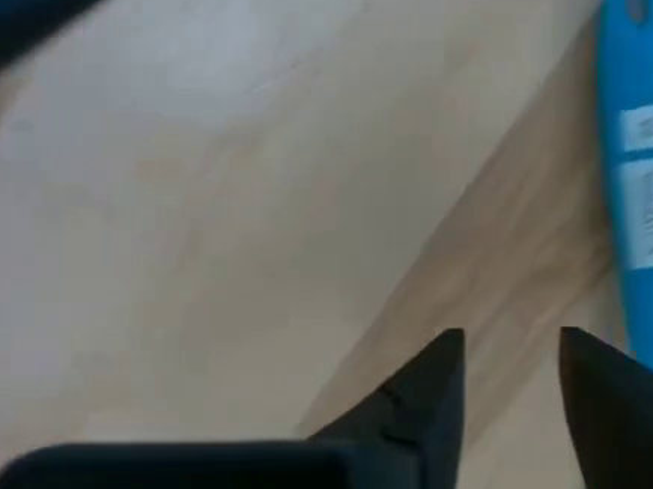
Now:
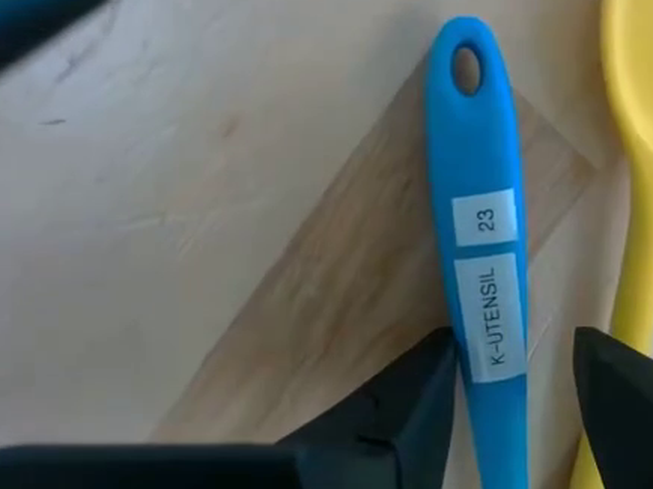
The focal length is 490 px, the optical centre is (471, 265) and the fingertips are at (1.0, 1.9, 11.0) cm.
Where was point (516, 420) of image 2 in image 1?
out of view
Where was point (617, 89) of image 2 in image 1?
out of view
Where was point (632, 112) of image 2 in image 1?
out of view
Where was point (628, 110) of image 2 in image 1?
out of view
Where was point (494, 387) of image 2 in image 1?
[648, 273]
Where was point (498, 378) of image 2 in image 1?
out of view
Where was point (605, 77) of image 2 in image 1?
out of view
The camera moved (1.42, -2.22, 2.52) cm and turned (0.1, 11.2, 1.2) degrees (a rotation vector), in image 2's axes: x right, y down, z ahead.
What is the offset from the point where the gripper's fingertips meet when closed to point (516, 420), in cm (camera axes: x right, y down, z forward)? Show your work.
Match in image 1: out of view, so can't triangulate
Estimated depth ≈ 9.9 cm
Right of the camera = (x - centre x) * depth / focal length = (516 - 471) * 9.9 / 490 = 0.9 cm
Down from the camera = (y - centre y) * depth / focal length = (420 - 265) * 9.9 / 490 = 3.1 cm
Offset = (right, down, depth) - fingertips = (0.9, 3.1, 9.9) - (1.0, 1.9, 11.0) = (-0.1, 1.2, -1.1) cm
Is that point where the fingertips would close? yes
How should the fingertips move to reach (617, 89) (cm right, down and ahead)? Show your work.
Match in image 1: out of view, so can't triangulate
Estimated depth ≈ 9.1 cm
Right of the camera = (x - centre x) * depth / focal length = (617 - 471) * 9.1 / 490 = 2.7 cm
Down from the camera = (y - centre y) * depth / focal length = (89 - 265) * 9.1 / 490 = -3.3 cm
Offset = (right, down, depth) - fingertips = (2.7, -3.3, 9.1) - (1.0, 1.9, 11.0) = (1.7, -5.2, -1.9) cm
Is that point where the fingertips would close? no
